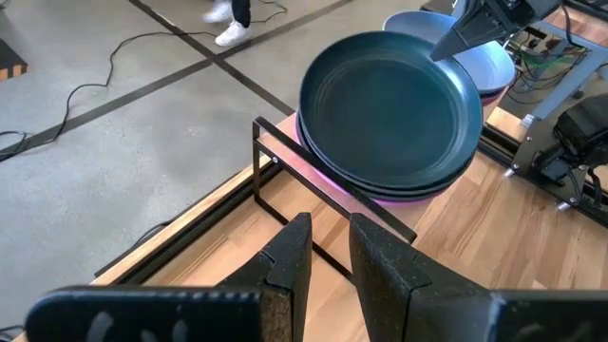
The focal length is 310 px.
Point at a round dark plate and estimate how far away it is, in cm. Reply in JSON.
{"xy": [391, 103], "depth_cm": 36.9}
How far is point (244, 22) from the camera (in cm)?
227.6
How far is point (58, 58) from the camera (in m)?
1.869
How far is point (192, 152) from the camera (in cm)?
159.0
